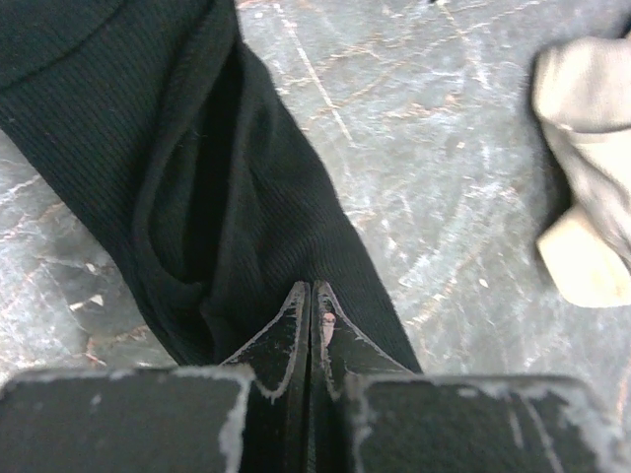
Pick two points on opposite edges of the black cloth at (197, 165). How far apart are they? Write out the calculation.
Physical size ≈ 7.7 cm
Edges: (99, 239), (281, 104)
Apparent size = √((281 - 99)² + (239 - 104)²) = 227 px
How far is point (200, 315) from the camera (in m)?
0.134
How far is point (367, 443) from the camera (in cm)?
3.0
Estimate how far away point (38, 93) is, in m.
0.114
